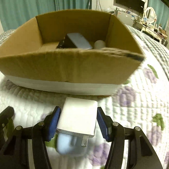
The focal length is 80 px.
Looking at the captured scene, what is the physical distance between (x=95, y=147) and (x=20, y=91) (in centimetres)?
18.9

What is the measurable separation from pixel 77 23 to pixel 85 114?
220 mm

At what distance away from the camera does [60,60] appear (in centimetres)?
6.2

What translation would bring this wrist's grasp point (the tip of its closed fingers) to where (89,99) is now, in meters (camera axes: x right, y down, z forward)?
(0.018, -0.013, 0.021)

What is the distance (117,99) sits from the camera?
0.469ft

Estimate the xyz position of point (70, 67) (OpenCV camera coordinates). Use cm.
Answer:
(-1.2, -1.5, 7.1)

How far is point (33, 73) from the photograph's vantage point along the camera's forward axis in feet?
0.263

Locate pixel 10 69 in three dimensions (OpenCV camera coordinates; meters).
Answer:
(-0.096, -0.022, 0.070)

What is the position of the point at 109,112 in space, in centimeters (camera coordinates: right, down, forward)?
(4.6, 5.1, 13.4)

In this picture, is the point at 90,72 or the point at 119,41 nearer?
the point at 90,72

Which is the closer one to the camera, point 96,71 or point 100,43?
point 96,71

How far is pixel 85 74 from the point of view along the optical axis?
8.0 centimetres

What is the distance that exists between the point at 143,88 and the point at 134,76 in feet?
0.115

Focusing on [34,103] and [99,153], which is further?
[34,103]

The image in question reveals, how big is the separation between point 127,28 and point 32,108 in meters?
0.220

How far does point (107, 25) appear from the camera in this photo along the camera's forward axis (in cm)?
16.9

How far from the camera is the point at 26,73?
7.9 centimetres

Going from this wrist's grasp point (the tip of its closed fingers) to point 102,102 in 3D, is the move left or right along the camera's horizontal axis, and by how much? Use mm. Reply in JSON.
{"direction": "right", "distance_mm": 44}

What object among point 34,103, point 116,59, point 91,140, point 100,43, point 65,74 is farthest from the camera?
point 100,43

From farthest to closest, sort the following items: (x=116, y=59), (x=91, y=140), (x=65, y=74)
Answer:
1. (x=91, y=140)
2. (x=65, y=74)
3. (x=116, y=59)

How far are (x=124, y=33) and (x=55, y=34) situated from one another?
0.653 feet

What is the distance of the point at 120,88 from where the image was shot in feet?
0.496

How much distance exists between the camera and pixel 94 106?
0.346 feet

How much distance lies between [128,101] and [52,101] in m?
0.146

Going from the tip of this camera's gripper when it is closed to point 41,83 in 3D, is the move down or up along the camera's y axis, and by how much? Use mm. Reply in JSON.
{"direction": "up", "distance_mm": 44}

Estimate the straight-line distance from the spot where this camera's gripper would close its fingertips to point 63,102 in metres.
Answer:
0.036

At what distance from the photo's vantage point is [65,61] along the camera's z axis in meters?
0.063
